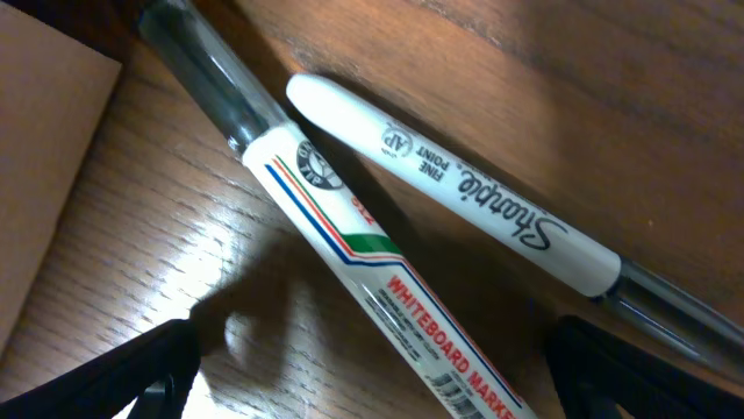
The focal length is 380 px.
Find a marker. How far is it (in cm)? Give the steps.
Position in the image: (602, 275)
Edge pixels: (507, 246), (533, 203)
Span in the image = sqrt((533 - 507)**2 + (246 - 203)**2) = 50 px
True span ~ 1.1 cm
Distance = focal length * true span / span in the image = 380 * 1.1 / 50 = 8.4 cm
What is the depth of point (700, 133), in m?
0.093
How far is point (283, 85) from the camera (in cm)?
9.5
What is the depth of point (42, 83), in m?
0.076
